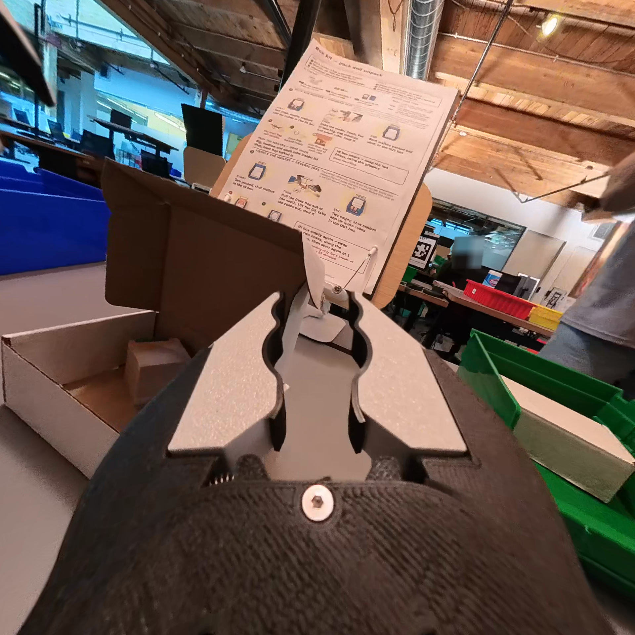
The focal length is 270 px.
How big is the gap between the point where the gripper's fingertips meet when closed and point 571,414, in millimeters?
422

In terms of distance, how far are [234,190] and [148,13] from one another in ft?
23.271

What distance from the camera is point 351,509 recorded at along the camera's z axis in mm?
49

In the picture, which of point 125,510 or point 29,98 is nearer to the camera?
point 125,510

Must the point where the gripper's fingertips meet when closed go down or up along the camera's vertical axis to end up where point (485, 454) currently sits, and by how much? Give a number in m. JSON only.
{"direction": "down", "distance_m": 0.046}

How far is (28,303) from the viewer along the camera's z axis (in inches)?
11.41

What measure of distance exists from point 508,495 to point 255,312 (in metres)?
0.095

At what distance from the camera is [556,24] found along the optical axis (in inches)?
100.03

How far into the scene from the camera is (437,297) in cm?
164.2

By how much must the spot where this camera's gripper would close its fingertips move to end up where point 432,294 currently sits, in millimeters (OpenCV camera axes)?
(703, -128, 1473)

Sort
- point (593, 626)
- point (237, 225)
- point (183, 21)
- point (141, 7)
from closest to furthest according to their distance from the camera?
point (593, 626) < point (237, 225) < point (141, 7) < point (183, 21)

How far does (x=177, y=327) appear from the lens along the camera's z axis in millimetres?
249

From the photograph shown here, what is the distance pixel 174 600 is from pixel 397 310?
3140 mm

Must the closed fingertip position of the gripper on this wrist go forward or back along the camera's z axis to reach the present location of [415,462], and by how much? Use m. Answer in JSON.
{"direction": "back", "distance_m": 0.090}

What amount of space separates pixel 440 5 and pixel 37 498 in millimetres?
3421

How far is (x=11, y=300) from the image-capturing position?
0.937ft

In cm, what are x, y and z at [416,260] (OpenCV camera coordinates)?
(92.8, -53.6, 248.7)

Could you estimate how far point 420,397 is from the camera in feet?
0.246

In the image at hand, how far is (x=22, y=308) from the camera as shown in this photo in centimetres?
28.0

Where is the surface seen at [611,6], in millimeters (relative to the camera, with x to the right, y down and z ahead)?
(2260, -2397, 2051)

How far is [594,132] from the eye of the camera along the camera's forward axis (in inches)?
157.07

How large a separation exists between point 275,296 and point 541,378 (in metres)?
0.484

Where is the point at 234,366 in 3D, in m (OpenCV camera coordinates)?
(-0.026, 0.016, 0.085)

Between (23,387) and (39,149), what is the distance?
12.127ft

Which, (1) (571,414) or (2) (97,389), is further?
(1) (571,414)

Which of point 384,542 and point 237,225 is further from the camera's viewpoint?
point 237,225

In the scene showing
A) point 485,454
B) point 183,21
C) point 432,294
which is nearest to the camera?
point 485,454
